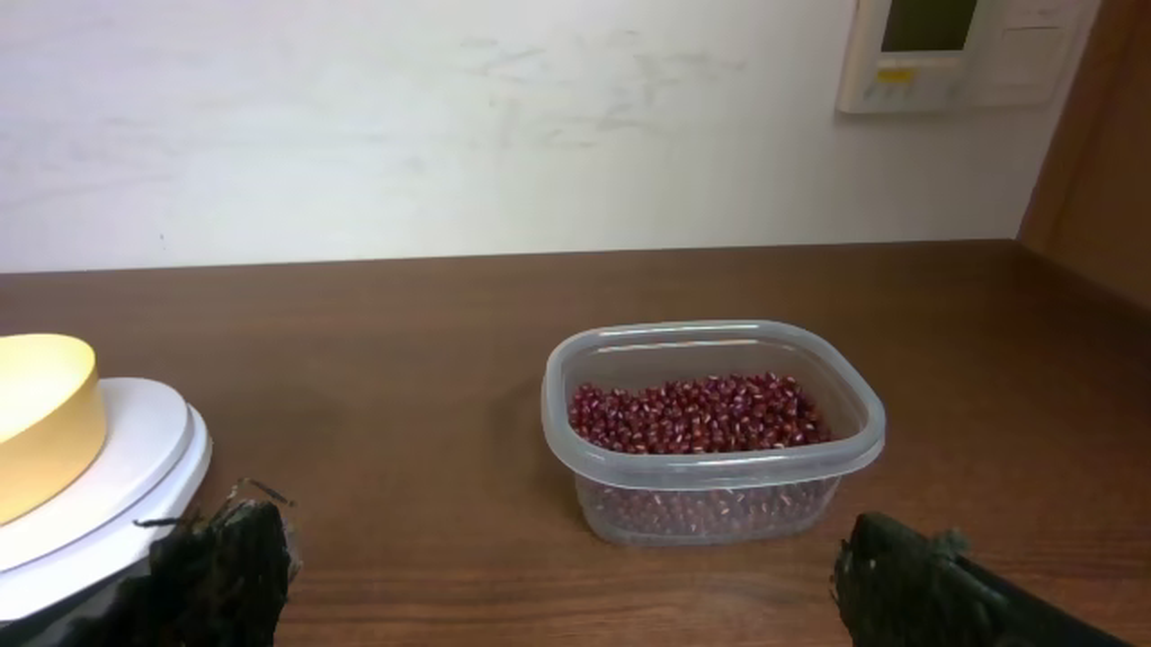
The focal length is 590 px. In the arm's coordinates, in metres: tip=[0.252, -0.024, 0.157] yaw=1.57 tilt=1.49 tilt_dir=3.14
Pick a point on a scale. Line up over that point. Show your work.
Scale: pixel (74, 541)
Where the gripper would land: below the image
Offset right in the image ≈ -0.234 m
Offset up in the image ≈ 0.118 m
Image right, in the arm's axes = (cos(yaw), sin(yaw)) = (cos(1.57), sin(1.57)) = (0.001, 1.000)
Image up, in the arm's axes = (-sin(yaw), cos(yaw)) = (-1.000, 0.001)
Move = offset right * image right + offset up * image up = -0.234 * (0.001, 1.000) + 0.118 * (-1.000, 0.001) = (-0.118, -0.234) m
Target = tip + move = (0.252, -0.024) + (-0.118, -0.234) = (0.134, -0.258) m
Length of the move = sqrt((-0.118)^2 + (-0.234)^2) = 0.262 m
Lined up already (within 0.02 m)? 0.262 >= 0.02, so no
